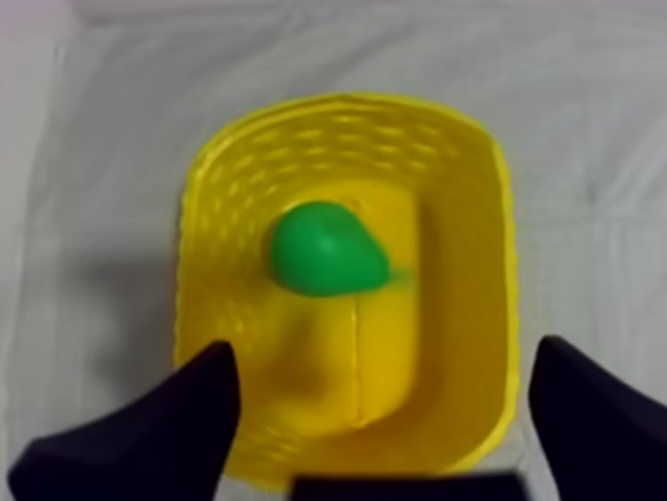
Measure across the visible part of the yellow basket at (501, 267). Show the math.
True size ≈ 19.2 cm
Edges: (176, 295), (517, 288)
Apparent size = √((517 − 176)² + (295 − 288)²) = 341 px
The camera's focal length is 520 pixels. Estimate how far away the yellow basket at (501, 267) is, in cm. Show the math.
Distance from the camera = focal length × true size ÷ apparent size = 520 × 19.2 ÷ 341 = 29.3 cm
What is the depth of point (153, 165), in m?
0.43
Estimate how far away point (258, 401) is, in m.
0.35
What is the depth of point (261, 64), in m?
0.44
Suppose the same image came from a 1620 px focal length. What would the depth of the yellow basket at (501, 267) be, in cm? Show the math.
Distance from the camera = focal length × true size ÷ apparent size = 1620 × 19.2 ÷ 341 = 91.2 cm
